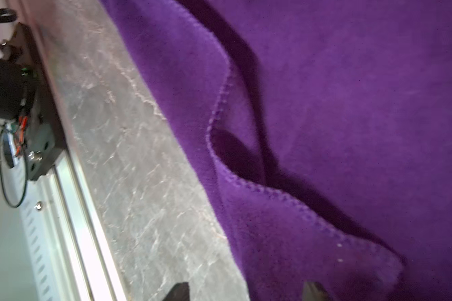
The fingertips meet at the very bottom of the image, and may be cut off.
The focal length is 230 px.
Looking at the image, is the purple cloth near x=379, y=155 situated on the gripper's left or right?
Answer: Right.
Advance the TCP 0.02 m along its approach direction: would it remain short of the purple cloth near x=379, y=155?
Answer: Yes.
